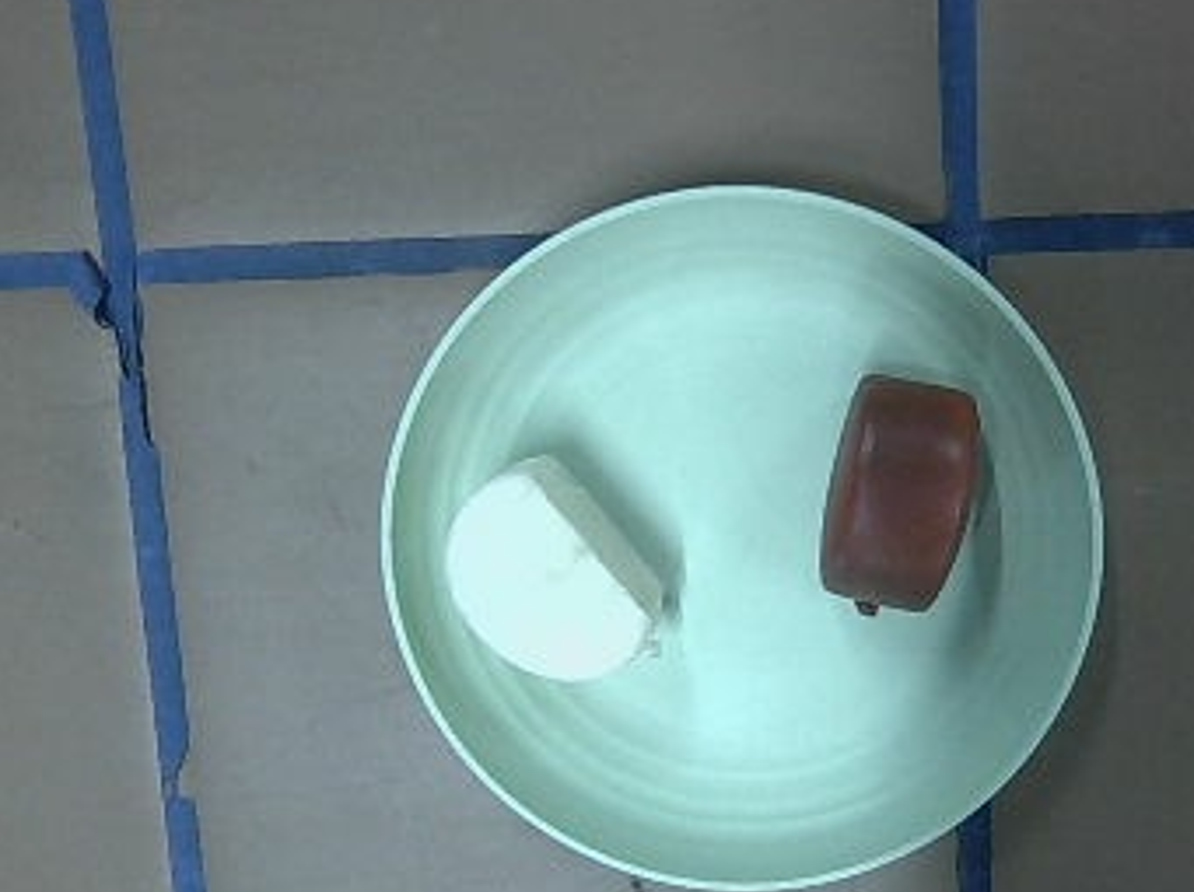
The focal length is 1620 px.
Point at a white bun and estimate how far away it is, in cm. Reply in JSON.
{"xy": [554, 575], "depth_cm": 43.6}
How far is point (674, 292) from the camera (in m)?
0.453
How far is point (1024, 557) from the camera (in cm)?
46.1
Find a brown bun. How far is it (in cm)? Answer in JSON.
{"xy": [901, 487], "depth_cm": 42.7}
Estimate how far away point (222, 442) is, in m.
0.472
